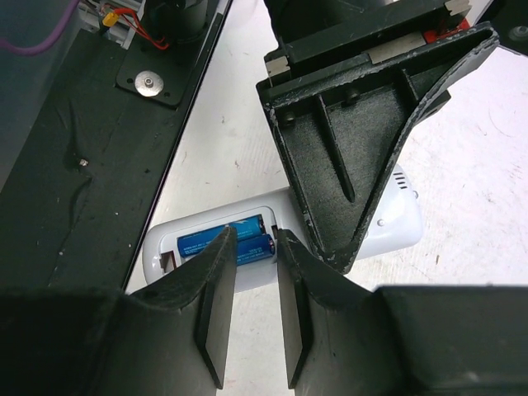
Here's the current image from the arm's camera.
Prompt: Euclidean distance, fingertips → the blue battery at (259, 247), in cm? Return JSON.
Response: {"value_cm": 0.8}

